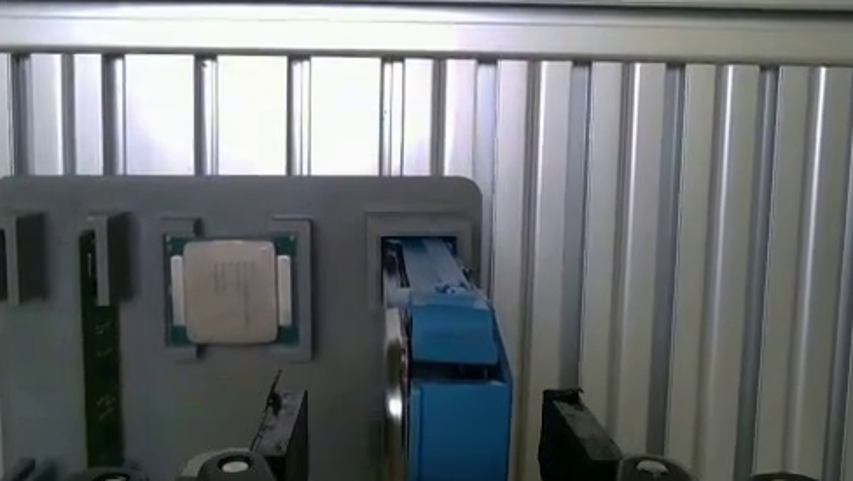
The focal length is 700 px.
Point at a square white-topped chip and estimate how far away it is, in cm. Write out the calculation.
Pixel: (228, 273)
Endpoints: (229, 240), (229, 343)
Span in pixels = 343 - 240 = 103 px
Real span: about 4.1 cm
Depth = focal length * real span / span in pixels = 700 * 4.1 / 103 = 27.9 cm
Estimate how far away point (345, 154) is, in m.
0.291
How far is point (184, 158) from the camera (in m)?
0.290
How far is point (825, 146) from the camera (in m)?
0.295
